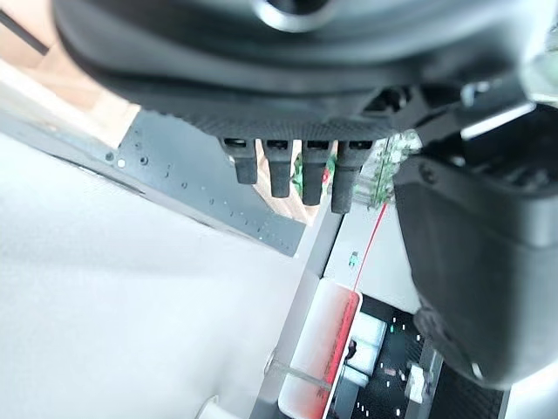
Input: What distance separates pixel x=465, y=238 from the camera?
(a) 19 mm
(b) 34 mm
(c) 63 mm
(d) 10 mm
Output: (c)
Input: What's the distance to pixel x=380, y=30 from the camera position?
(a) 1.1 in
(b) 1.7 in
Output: (b)
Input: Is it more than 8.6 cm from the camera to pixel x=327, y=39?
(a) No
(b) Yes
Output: (a)
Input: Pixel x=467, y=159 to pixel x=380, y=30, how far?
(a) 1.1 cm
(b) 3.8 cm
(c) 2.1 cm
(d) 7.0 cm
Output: (b)
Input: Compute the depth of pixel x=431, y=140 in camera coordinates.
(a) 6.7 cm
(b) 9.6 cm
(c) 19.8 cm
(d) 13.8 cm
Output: (a)
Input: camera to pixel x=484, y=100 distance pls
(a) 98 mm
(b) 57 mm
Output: (b)
